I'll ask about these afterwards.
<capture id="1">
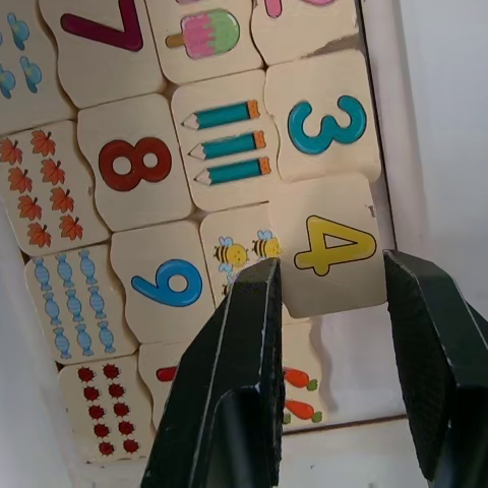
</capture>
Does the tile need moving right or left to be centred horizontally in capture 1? right
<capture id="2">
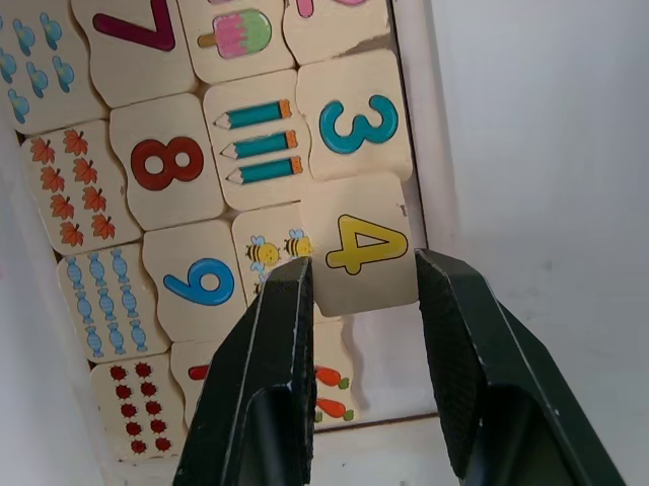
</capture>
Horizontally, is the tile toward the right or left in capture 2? left
